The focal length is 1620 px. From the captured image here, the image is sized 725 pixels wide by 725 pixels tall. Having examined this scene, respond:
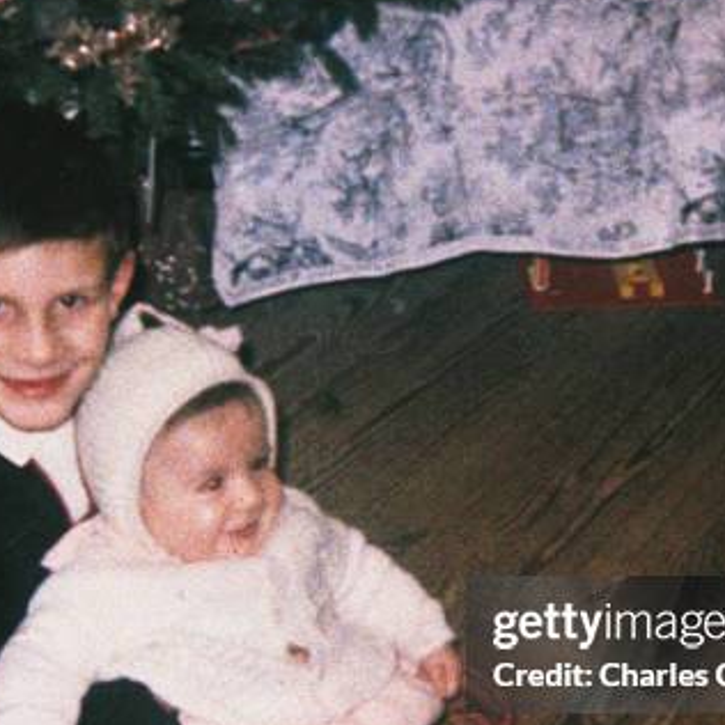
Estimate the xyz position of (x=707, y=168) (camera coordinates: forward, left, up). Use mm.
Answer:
(1858, -393, 220)

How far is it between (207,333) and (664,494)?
0.68 meters

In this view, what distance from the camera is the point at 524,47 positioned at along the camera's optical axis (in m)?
1.83

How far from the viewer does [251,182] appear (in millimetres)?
1804

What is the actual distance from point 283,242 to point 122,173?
37cm

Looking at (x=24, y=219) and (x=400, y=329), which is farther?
(x=400, y=329)

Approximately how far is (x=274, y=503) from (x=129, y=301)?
0.29 meters

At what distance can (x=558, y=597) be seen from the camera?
61.9 inches

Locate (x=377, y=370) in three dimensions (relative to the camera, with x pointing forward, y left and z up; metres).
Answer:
(1.91, -0.02, -0.01)

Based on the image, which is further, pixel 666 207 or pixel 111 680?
pixel 666 207

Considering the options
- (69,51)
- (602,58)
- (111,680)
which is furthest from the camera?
(602,58)

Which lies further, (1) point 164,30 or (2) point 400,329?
(2) point 400,329

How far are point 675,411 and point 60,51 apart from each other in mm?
809

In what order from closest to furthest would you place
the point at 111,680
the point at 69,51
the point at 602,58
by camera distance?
the point at 111,680 < the point at 69,51 < the point at 602,58

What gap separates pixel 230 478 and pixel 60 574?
14 centimetres

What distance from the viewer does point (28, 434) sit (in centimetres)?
125

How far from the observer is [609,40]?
1830 mm

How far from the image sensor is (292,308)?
2019 mm

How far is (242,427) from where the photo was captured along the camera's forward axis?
1.17 metres

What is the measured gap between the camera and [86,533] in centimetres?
121

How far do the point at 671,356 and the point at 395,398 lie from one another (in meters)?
0.34

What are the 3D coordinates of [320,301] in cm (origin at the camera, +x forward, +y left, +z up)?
(203, 5, 8)

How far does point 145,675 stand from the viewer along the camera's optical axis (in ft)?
3.89
